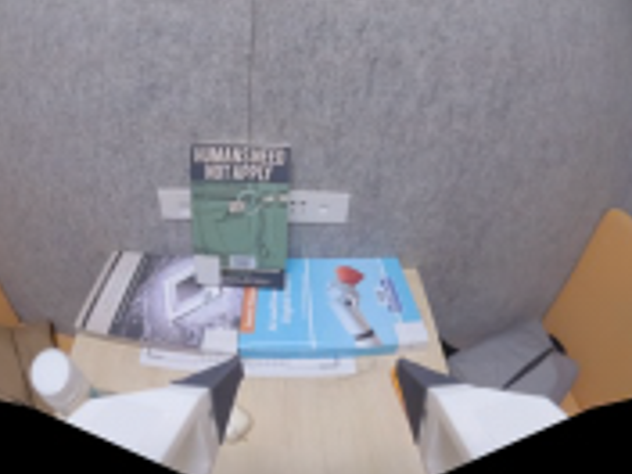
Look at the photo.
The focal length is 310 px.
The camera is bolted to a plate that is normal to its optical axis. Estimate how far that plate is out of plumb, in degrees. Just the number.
34
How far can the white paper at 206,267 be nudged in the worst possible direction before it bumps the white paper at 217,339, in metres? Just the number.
0.079
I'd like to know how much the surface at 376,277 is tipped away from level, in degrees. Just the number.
2
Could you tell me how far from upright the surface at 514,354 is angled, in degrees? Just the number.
76
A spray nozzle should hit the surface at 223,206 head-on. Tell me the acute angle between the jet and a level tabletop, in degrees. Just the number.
16
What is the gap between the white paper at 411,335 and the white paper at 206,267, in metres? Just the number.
0.263
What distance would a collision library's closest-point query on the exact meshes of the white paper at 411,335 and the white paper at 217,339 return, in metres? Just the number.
0.214
